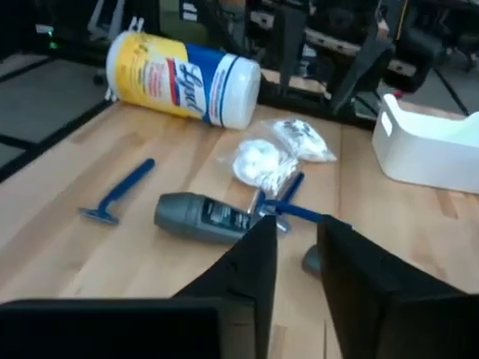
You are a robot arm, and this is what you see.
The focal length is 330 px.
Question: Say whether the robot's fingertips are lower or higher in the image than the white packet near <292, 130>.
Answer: Lower.

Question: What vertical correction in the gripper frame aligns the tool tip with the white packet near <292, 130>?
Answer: Down: 4.5 cm.

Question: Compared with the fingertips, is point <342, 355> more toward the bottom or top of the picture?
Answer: Bottom.

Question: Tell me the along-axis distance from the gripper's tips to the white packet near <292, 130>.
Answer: 35.9 cm.

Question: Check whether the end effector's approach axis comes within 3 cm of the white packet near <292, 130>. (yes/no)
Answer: No.

